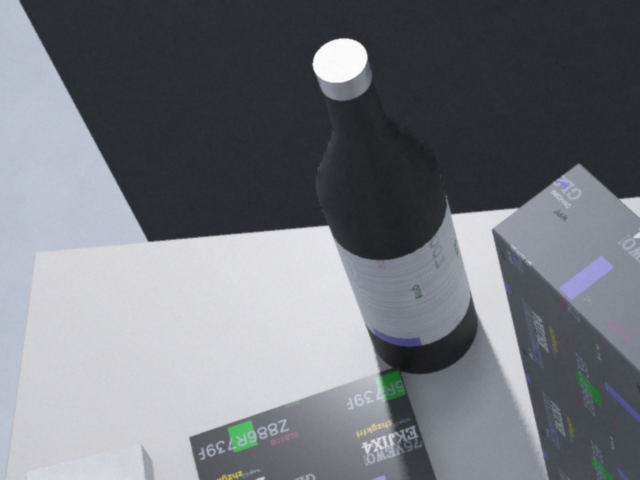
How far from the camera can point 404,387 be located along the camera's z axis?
46.73 inches

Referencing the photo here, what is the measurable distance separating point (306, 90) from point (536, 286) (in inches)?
24.13

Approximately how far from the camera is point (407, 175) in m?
1.035

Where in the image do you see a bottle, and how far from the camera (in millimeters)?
(391, 223), 1044 millimeters

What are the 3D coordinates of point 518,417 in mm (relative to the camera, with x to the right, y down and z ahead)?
(133, 118, 1167)

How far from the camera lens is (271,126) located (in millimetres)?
1501

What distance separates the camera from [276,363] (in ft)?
4.028

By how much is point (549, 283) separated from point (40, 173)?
167.6 cm

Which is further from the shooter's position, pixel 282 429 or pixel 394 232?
pixel 282 429

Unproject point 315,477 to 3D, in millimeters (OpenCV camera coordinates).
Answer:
(-3, 158, 1163)

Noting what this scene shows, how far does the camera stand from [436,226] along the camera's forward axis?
1.075 metres

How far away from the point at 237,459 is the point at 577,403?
31.1 cm

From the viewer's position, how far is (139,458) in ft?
3.862

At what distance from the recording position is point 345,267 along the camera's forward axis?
1.119m

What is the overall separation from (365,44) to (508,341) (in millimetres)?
319

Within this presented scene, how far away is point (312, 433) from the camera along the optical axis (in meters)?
1.181

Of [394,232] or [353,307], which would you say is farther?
[353,307]

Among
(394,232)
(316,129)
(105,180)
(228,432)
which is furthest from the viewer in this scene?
(105,180)
